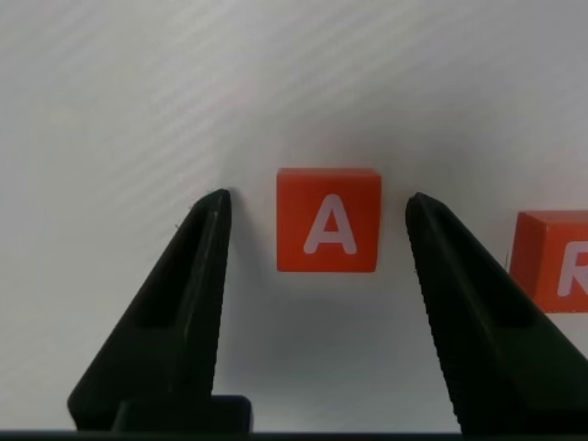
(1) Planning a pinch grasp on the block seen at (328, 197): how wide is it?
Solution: 2.9 cm
